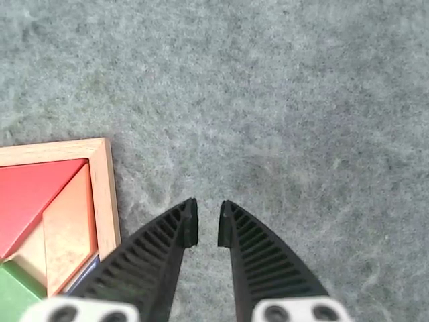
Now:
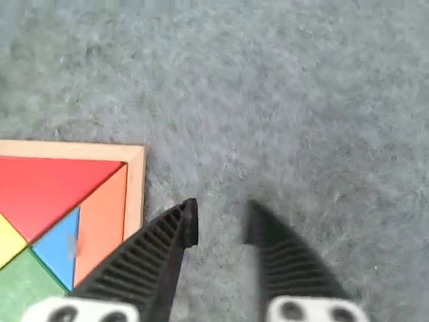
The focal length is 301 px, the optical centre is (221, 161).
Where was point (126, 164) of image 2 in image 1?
[87, 160]
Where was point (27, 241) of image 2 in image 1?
[1, 257]
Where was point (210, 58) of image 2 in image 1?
[169, 17]
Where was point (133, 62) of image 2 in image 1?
[79, 38]
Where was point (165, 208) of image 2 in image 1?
[140, 202]
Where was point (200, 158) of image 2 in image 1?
[173, 140]
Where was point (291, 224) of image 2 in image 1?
[284, 202]
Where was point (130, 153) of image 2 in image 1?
[90, 148]
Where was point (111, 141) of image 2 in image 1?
[70, 136]
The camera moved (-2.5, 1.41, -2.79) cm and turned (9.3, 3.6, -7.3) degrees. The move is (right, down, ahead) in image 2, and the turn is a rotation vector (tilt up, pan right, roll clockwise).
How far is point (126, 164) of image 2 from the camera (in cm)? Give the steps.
Same point in image 1: (87, 160)
Lens distortion: small
Corrected for the turn = (87, 160) rotated by (-9.3, -3.6, 7.3) degrees = (61, 191)
Parallax in x = 61 - 126 = -65 px
Pixels from centre = 61 - 221 = -160 px
Depth = (focal length * move right - pixels from centre * move ahead) / parallax = (301 * (-2.5) - (-160) * (-2.79)) / (-65) = (-752.5 - 446.4) / (-65) = -1198.9 / (-65) = 18.4 cm
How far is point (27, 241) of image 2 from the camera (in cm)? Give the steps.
Same point in image 1: (1, 257)
Lens distortion: small
Corrected for the turn = (1, 257) rotated by (-9.3, -3.6, 7.3) degrees = (-60, 287)
Parallax in x = -60 - 27 = -87 px
Pixels from centre = -60 - 221 = -281 px
Depth = (focal length * move right - pixels from centre * move ahead) / parallax = (301 * (-2.5) - (-281) * (-2.79)) / (-87) = (-752.5 - 783.99) / (-87) = -1536.49 / (-87) = 17.7 cm
